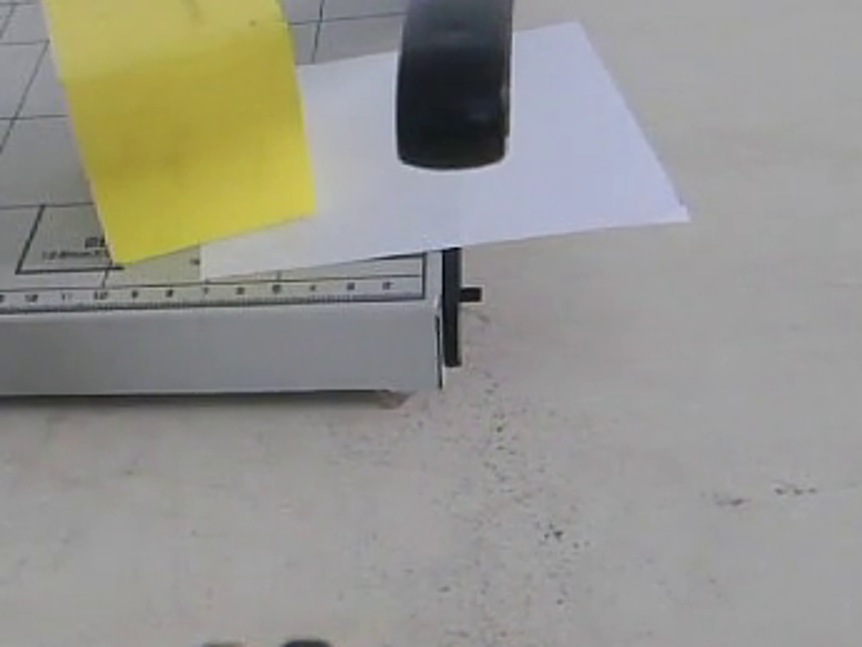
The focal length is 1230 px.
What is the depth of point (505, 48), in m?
0.196
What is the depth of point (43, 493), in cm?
34.5
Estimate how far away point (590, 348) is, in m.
0.355
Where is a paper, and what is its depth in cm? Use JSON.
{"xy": [171, 41], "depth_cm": 31.4}
